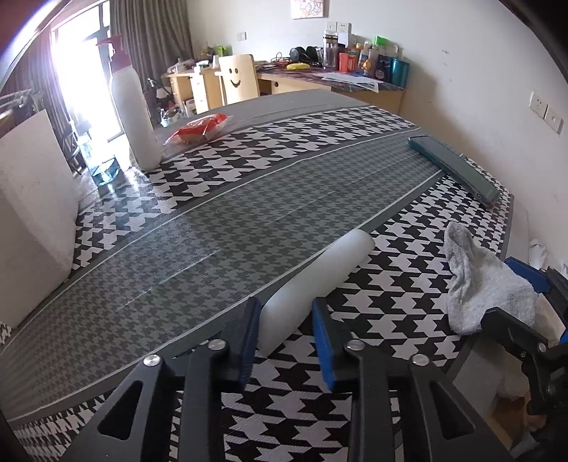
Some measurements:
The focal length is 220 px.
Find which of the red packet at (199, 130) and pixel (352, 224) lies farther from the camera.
the red packet at (199, 130)
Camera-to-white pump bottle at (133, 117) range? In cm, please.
~17.6 centimetres
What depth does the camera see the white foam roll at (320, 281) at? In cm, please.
~13.1 centimetres
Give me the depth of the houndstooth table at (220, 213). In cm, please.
~18.2 centimetres
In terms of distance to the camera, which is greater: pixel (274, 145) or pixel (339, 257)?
pixel (274, 145)
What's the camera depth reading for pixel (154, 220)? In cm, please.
~18.0 centimetres
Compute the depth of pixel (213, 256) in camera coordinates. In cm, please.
~15.5 centimetres
